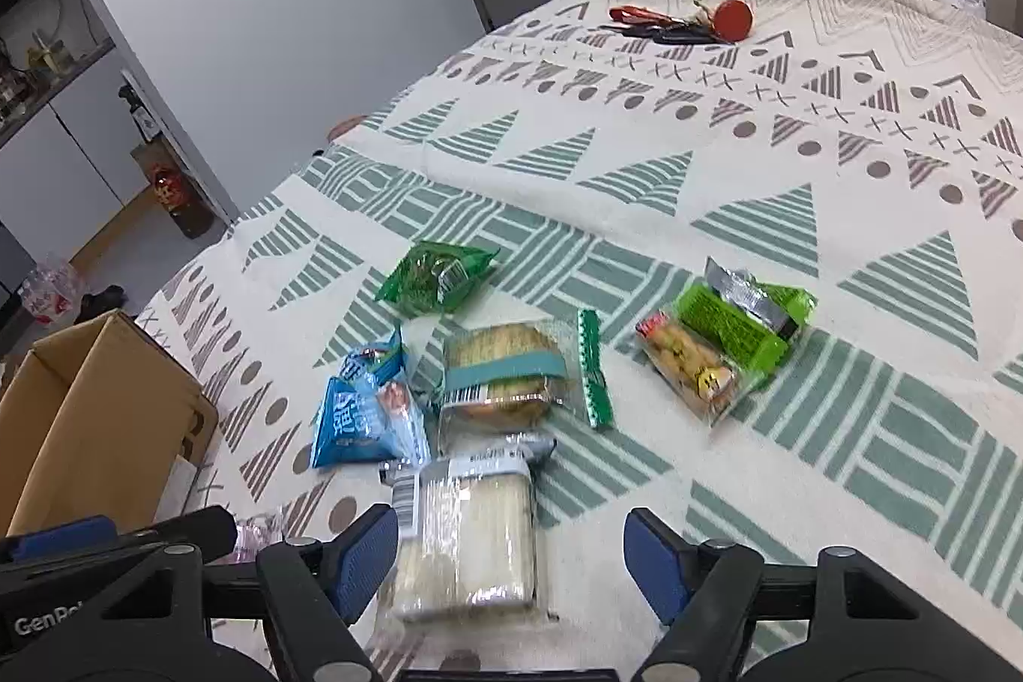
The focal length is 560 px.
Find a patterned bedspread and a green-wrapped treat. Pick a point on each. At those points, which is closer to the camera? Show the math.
Patterned bedspread: at (889, 155), depth ≈ 25.6 cm
Green-wrapped treat: at (436, 277), depth ≈ 28.6 cm
Compare the depths: 25.6 < 28.6
Closer: patterned bedspread
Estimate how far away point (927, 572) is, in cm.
13.9
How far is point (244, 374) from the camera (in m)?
0.33
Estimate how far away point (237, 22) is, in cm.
104.4
